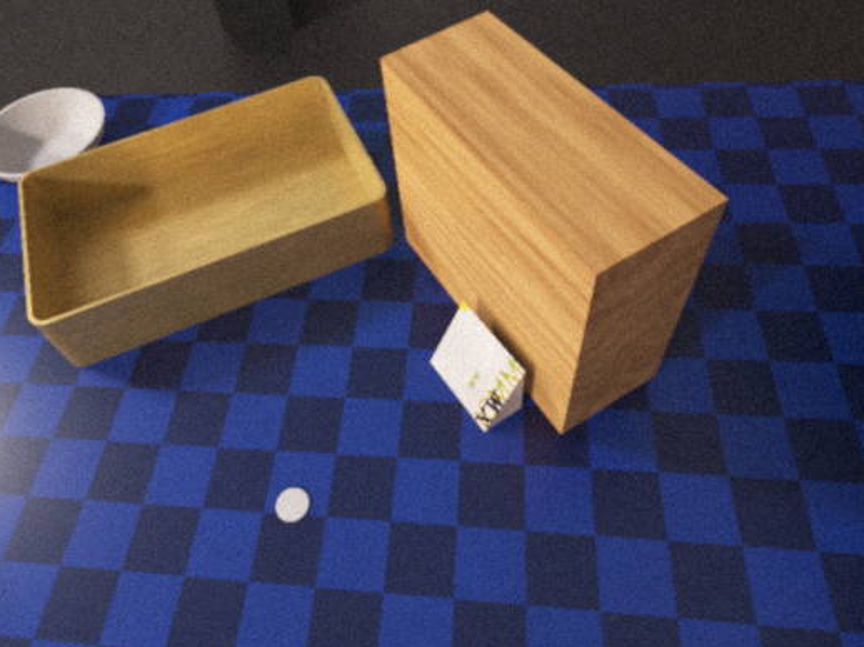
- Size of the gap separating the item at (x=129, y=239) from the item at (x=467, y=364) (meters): 0.097
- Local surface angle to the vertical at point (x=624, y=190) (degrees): 90
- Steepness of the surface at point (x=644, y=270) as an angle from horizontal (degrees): 90
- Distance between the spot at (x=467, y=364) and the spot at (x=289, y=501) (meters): 0.134
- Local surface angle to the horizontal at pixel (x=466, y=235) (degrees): 90
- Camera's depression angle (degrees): 58
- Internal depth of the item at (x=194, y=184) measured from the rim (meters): 0.052
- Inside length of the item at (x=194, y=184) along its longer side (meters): 0.242
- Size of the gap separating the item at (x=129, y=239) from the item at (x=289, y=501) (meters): 0.143
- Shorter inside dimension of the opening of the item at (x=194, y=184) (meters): 0.148
